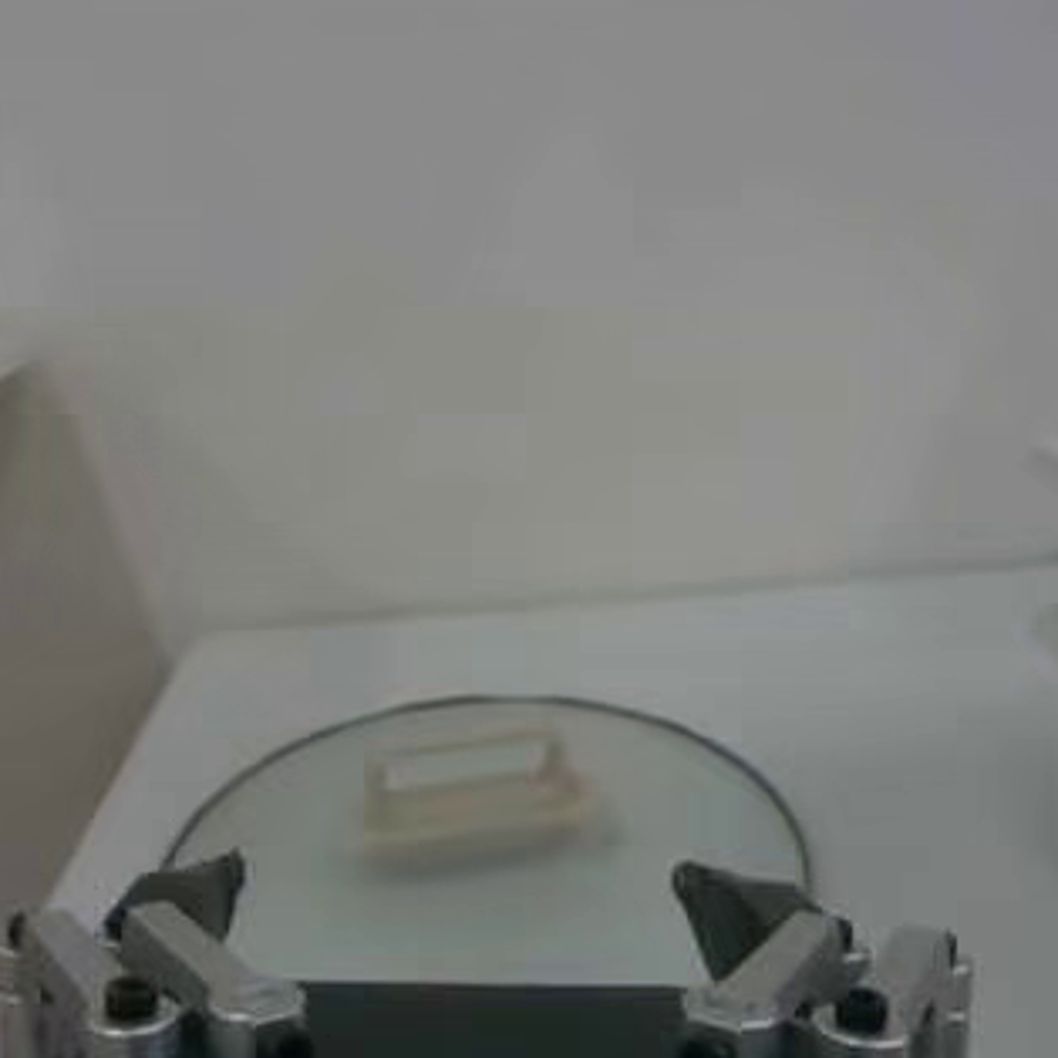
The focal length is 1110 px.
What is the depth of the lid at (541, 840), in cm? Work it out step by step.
Actual span ≈ 28.2 cm
Edges: (180, 840), (803, 840)
Apparent span = 803 − 180 = 623 px
Depth = focal length × actual span ÷ apparent span = 1110 × 28.2 ÷ 623 = 50.2 cm
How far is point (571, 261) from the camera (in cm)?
64.7
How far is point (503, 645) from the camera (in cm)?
67.7
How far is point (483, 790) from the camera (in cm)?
45.7
